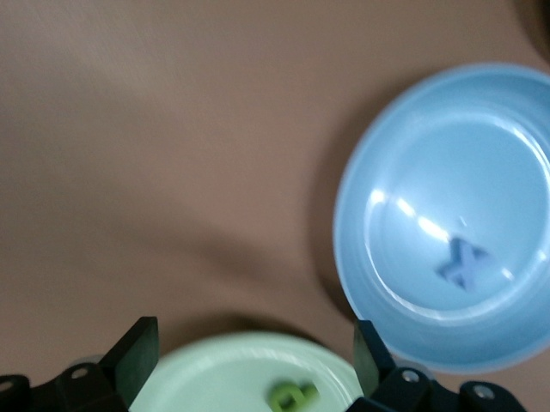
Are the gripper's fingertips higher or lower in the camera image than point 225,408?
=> Higher
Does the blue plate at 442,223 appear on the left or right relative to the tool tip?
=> Right
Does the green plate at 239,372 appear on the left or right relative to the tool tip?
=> Left
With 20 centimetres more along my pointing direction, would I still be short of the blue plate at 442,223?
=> No
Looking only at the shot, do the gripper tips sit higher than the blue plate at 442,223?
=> No
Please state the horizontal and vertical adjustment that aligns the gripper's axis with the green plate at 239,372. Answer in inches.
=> Left by 1 inch; down by 2 inches
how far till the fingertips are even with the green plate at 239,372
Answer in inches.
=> 2 inches
